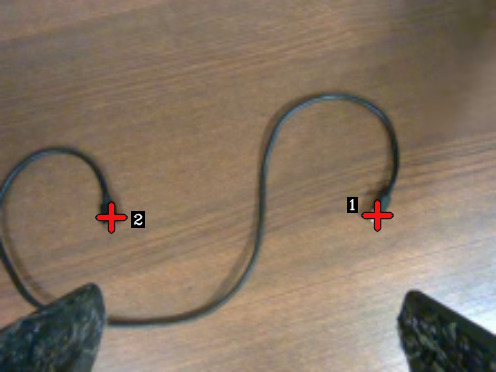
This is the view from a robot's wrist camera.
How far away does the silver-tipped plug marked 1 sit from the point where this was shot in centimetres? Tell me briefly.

The depth of the silver-tipped plug marked 1 is 33.5 centimetres.

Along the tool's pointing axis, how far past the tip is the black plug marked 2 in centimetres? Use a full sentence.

Along the gripper's pointing direction, the black plug marked 2 lies ahead of the fingertips by 21.9 centimetres.

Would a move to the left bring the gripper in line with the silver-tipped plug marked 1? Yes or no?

no

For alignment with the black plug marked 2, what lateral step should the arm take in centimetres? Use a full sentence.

With respect to the gripper tips, the lateral displacement of the black plug marked 2 is 14.9 centimetres to the left.

